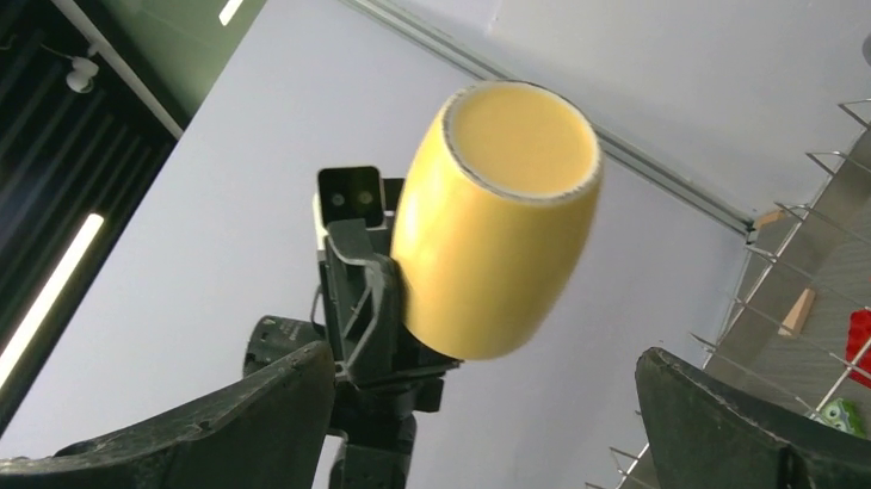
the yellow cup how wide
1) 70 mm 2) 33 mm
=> 1
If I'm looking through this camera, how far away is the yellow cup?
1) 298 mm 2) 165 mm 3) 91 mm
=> 2
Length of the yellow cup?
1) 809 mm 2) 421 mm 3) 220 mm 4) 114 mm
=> 4
